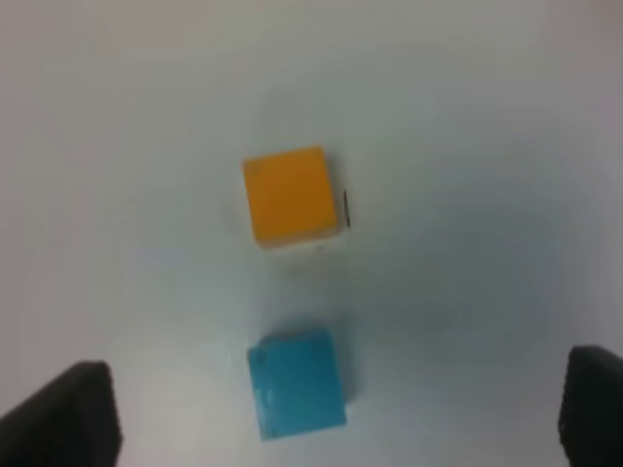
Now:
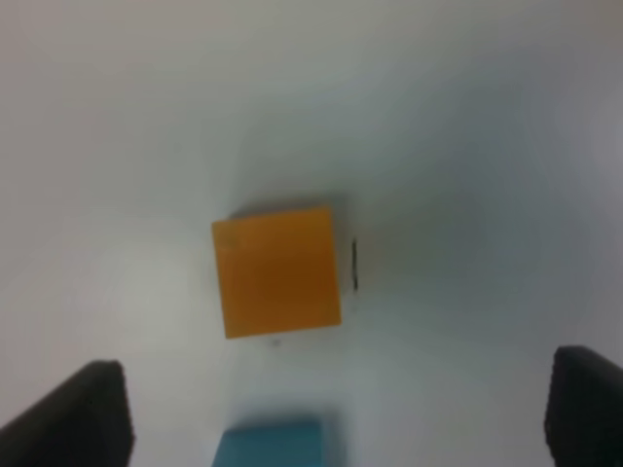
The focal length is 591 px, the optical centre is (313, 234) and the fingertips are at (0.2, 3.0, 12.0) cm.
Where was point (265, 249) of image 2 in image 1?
[280, 175]
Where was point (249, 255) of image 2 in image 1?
[268, 180]
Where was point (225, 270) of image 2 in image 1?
[252, 191]
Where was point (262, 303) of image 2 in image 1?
[279, 212]
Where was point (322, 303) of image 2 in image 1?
[323, 210]
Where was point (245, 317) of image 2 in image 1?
[268, 223]
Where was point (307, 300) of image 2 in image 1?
[311, 208]
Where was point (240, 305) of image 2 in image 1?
[264, 215]
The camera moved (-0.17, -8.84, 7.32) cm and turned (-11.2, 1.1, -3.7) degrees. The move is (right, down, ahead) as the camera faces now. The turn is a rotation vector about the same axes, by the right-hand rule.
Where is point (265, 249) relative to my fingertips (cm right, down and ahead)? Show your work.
Same point in image 1: (280, 175)
Lens distortion: small
Corrected for the turn = (280, 175) rotated by (11.2, -1.1, 3.7) degrees = (275, 52)
Disparity in y = 52 − 249 = -197 px
Pixels from centre = 52 − 234 = -182 px
Depth = (focal length × move down − pixels from centre × move ahead) / disparity = (591 × (-8.84) − (-182) × 7.32) / (-197) = (-5224.44 − (-1332.24)) / (-197) = -3892.2 / (-197) = 19.8 cm
Right of the camera = (x − centre x) × depth / focal length = (265 − 313) × 19.8 / 591 = -1.6 cm
Down from the camera = (y − centre y) × depth / focal length = (249 − 234) × 19.8 / 591 = 0.5 cm
From the fingertips = (right, down, depth) − fingertips = (-1.6, 0.5, 19.8) − (0.2, 3.0, 12.0) = (-1.8, -2.5, 7.8) cm
Is that point where the fingertips would close? no
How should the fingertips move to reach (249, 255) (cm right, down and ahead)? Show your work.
Same point in image 1: (268, 180)
Lens distortion: small
Corrected for the turn = (268, 180) rotated by (11.2, -1.1, 3.7) degrees = (262, 56)
Disparity in y = 56 − 255 = -199 px
Pixels from centre = 56 − 234 = -178 px
Depth = (focal length × move down − pixels from centre × move ahead) / disparity = (591 × (-8.84) − (-178) × 7.32) / (-199) = (-5224.44 − (-1302.96)) / (-199) = -3921.48 / (-199) = 19.7 cm
Right of the camera = (x − centre x) × depth / focal length = (249 − 313) × 19.7 / 591 = -2.1 cm
Down from the camera = (y − centre y) × depth / focal length = (255 − 234) × 19.7 / 591 = 0.7 cm
From the fingertips = (right, down, depth) − fingertips = (-2.1, 0.7, 19.7) − (0.2, 3.0, 12.0) = (-2.3, -2.3, 7.7) cm
Is that point where the fingertips would close? no
